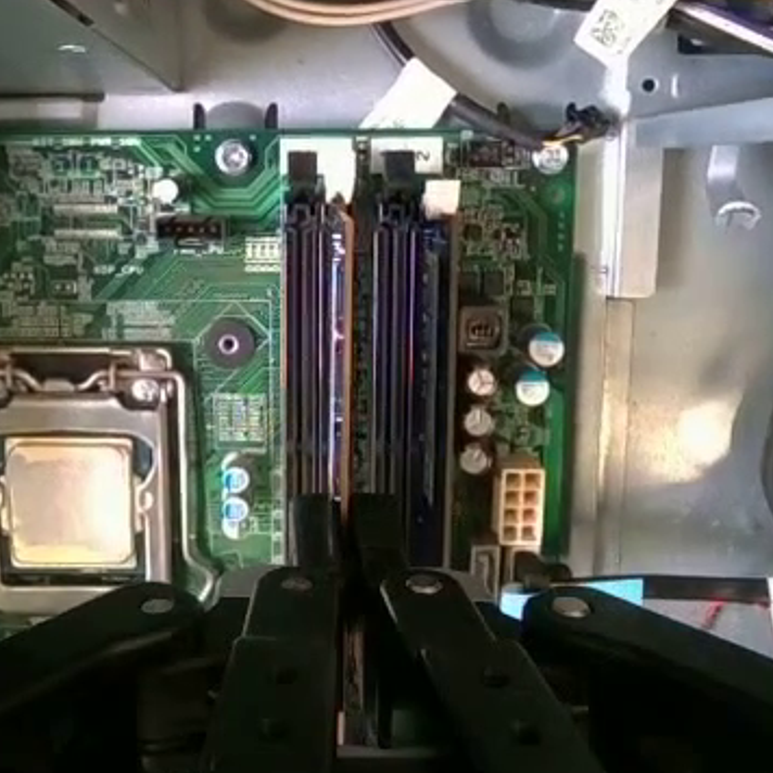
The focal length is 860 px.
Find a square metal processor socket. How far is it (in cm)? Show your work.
Location: (70, 496)
Edges: (7, 503), (133, 503)
Size in the image = 133 - 7 = 126 px
Physical size ≈ 3.0 cm
Depth = focal length * physical size / size in the image = 860 * 3.0 / 126 = 20.5 cm
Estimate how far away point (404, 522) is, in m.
0.193
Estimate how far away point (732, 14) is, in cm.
17.6
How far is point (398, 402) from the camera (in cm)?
19.3
